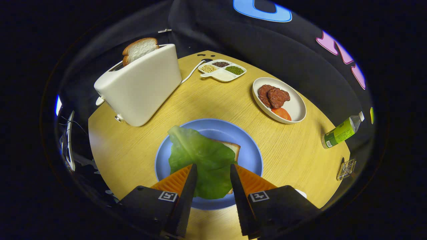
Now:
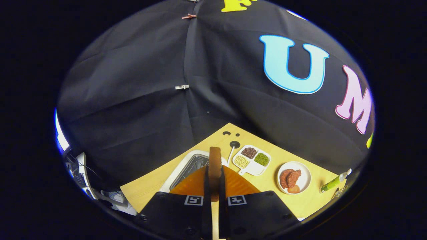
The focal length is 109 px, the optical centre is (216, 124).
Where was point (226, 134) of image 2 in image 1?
[200, 55]
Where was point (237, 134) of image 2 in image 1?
[212, 55]
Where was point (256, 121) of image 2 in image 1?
[233, 46]
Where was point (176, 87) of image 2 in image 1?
[158, 31]
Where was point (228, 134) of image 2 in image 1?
[203, 55]
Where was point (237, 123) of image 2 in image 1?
[216, 50]
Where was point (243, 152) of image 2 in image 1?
[212, 63]
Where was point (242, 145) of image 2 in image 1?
[214, 60]
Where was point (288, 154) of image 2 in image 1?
[271, 76]
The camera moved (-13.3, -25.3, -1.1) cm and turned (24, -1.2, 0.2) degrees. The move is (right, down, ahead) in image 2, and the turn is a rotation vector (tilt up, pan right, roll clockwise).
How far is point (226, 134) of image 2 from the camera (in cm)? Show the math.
In image 1: (200, 55)
Lens distortion: too large to triangulate
Estimated depth ≈ 62.5 cm
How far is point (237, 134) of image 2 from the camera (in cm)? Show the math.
In image 1: (212, 55)
Lens distortion: too large to triangulate
Estimated depth ≈ 62.2 cm
